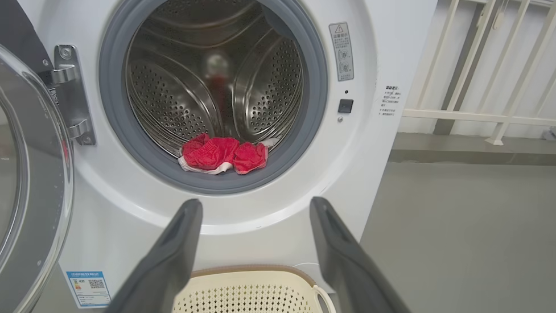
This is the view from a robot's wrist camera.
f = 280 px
Question: Determine whether the spot at pixel column 277, row 89 or the spot at pixel column 474, row 24 is closer to the camera.
Answer: the spot at pixel column 277, row 89

Question: How far are the spot at pixel column 277, row 89 and the spot at pixel column 251, row 257 from each other in cm? A rough figure will do. Don't use digits.
Answer: forty-six centimetres

Question: How far would I have to move to get from the spot at pixel column 475, row 295 to the spot at pixel column 17, row 215 in a straight line in cm? A rough figure will do. Don't use digits.
Answer: ninety-nine centimetres

Question: Which one is more in the foreground, the spot at pixel column 251, row 257 or the spot at pixel column 17, row 215?
Answer: the spot at pixel column 17, row 215

